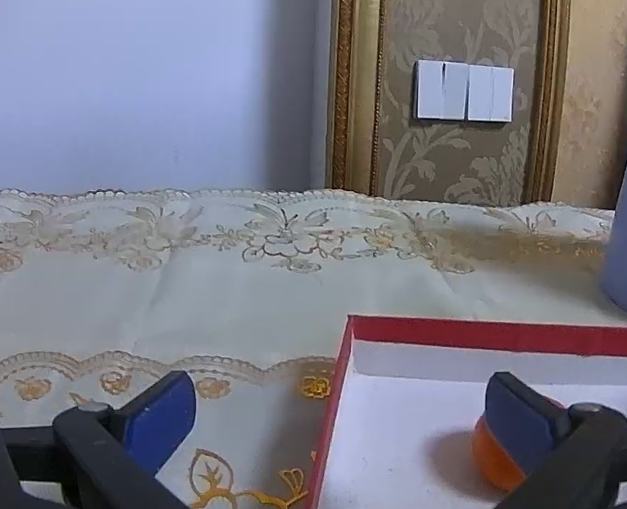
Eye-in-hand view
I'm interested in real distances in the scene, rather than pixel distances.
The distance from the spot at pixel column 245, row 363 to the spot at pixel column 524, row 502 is 24.1 centimeters.
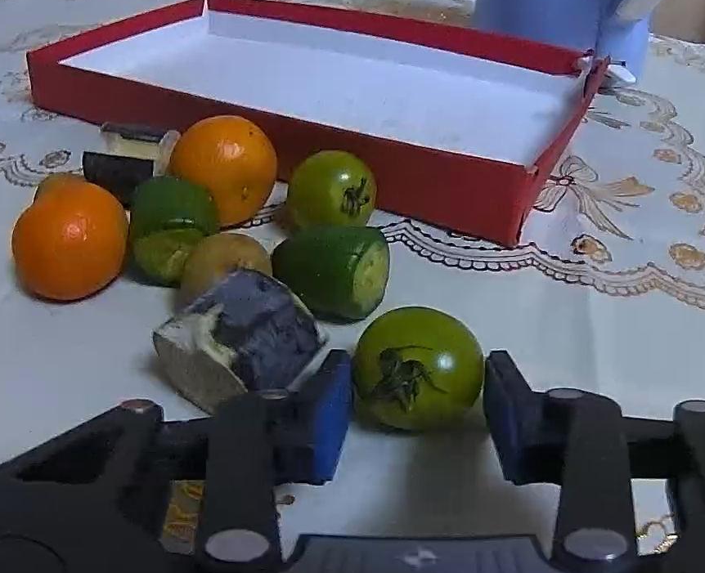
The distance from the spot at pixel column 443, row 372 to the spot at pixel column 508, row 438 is 3.1 centimeters.
